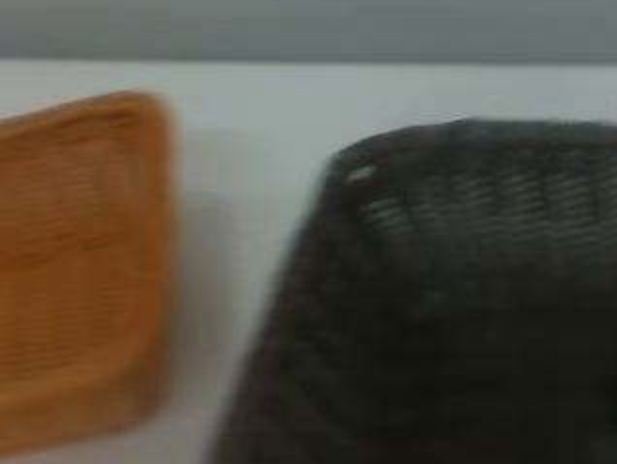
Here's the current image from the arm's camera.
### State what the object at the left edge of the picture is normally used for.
It is normally used for holding or carrying things.

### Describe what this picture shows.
A blurry close view shows an orange-brown woven basket on the left and a larger-looking black woven basket on the right, both on a white surface.

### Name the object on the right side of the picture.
It is a black woven basket.

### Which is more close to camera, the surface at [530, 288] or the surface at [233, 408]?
The surface at [233, 408]

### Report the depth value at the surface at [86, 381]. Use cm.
52.7 centimeters

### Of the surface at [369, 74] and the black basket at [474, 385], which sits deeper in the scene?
The surface at [369, 74]

